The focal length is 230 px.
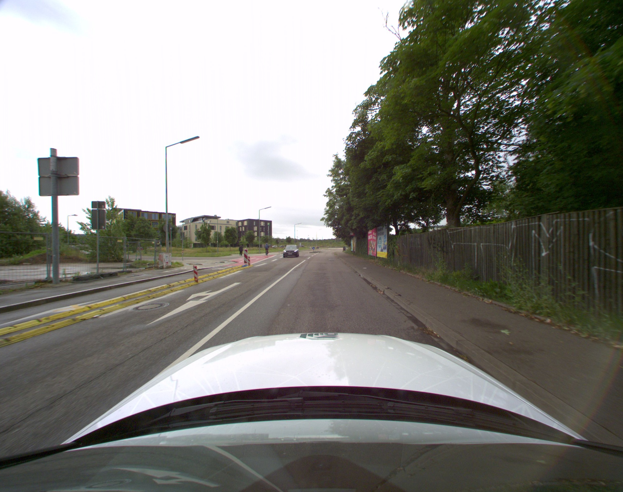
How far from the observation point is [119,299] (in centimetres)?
675

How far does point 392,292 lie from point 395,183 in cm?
444

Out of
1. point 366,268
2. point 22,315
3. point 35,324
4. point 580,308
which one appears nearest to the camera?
point 580,308

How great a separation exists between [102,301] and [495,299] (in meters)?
10.6

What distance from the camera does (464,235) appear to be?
7.80 meters

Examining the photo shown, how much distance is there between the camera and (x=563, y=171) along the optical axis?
3.99m

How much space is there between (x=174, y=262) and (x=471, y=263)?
19.2m

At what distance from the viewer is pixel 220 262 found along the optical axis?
2203cm

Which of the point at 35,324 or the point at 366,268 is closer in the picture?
the point at 35,324

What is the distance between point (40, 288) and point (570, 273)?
15407 millimetres

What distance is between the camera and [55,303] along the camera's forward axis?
6783 mm

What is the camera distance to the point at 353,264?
17050 millimetres

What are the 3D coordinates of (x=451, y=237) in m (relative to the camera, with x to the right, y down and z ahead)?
(5.01, -0.25, 8.63)

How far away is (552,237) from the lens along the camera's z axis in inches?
191

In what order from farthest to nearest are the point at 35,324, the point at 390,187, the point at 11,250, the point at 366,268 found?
the point at 11,250, the point at 366,268, the point at 390,187, the point at 35,324

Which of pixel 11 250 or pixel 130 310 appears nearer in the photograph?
pixel 130 310

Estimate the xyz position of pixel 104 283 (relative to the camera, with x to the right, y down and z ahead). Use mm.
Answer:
(-8412, 1543, 9265)

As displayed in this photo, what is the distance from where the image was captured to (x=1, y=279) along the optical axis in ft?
33.1

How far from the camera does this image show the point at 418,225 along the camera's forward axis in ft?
57.9

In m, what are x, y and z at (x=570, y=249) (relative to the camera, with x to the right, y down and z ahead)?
(4.90, 0.09, 4.48)

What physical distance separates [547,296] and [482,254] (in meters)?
3.05

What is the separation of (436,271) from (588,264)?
14.2ft

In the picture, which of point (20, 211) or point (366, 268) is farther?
point (20, 211)
